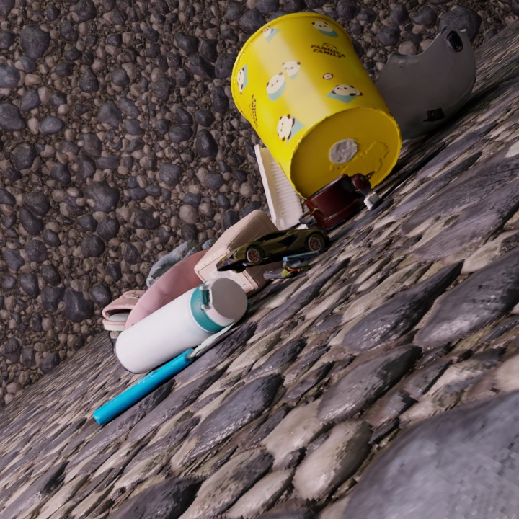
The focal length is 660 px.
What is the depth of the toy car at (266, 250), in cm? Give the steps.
Edges: (217, 263), (329, 239)
Physical span parallel to the image plane: about 14.6 cm
Apparent span = sqrt((329 - 217)^2 + (263 - 239)^2) = 115 px
Distance = focal length * physical span / apparent span = 660 * 14.6 / 115 = 83.8 cm
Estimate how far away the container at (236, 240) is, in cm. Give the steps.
Edges: (264, 211), (242, 289)
Physical span parallel to the image plane: about 11.6 cm
Apparent span = sqrt((264 - 242)^2 + (289 - 211)^2) = 81 px
Distance = focal length * physical span / apparent span = 660 * 11.6 / 81 = 94.5 cm
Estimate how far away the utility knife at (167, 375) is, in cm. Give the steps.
Edges: (95, 420), (235, 324)
Physical span parallel to the image plane: about 19.6 cm
Apparent span = sqrt((235 - 95)^2 + (420 - 324)^2) = 170 px
Distance = focal length * physical span / apparent span = 660 * 19.6 / 170 = 76.1 cm
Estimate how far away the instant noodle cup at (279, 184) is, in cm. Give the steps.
Edges: (264, 146), (284, 229)
Physical span parallel to the image plane: about 16.0 cm
Apparent span = sqrt((284 - 264)^2 + (229 - 146)^2) = 85 px
Distance = focal length * physical span / apparent span = 660 * 16.0 / 85 = 124.2 cm
